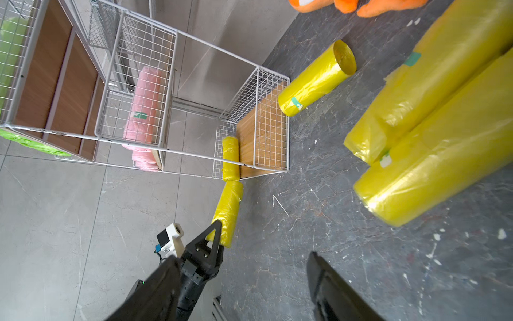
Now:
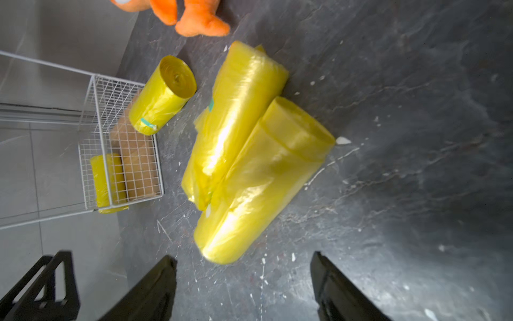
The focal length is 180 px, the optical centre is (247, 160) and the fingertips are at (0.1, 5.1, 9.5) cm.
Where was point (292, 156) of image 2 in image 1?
out of view
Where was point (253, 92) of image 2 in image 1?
[489, 33]
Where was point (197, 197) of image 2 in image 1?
[372, 149]
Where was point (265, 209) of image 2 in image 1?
[491, 152]
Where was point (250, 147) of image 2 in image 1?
[483, 82]
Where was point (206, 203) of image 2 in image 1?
[380, 156]
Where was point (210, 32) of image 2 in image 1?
[403, 6]
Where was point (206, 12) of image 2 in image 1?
out of view
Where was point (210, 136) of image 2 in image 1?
[407, 88]
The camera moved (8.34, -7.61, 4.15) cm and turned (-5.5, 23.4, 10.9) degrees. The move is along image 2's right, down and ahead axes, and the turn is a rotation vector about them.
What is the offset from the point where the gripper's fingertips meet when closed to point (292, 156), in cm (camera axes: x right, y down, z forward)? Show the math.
In image 1: out of view, so can't triangulate
Estimated depth ≈ 10.5 cm
Right of the camera = (x − centre x) × depth ÷ focal length = (292 − 247) × 10.5 ÷ 180 = 2.6 cm
Down from the camera = (y − centre y) × depth ÷ focal length = (156 − 160) × 10.5 ÷ 180 = -0.2 cm
Offset = (right, down, depth) − fingertips = (2.6, -0.2, 10.5) − (0.1, 5.1, 9.5) = (2.5, -5.3, 1.0) cm
Would closing now pinch that exact spot? no
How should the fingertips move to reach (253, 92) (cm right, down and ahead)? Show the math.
In image 1: (489, 33)
Lens distortion: small
Without the rotation = (489, 33) rotated by (5.5, -23.4, -10.9) degrees = (340, 23)
Shift in x = 340 − 253 = 87 px
Pixels from centre = 340 − 247 = 93 px
Depth = (focal length × move right − pixels from centre × move ahead) ÷ shift = (180 × 8.34 − 93 × 4.15) ÷ 87 = (1501.2 − 385.95) ÷ 87 = 1115.25 ÷ 87 = 12.8 cm
Right of the camera ≈ 0.4 cm
Down from the camera ≈ -4.6 cm
Offset = (right, down, depth) − fingertips = (0.4, -4.6, 12.8) − (0.1, 5.1, 9.5) = (0.3, -9.7, 3.3) cm
Would closing now pinch that exact spot? no
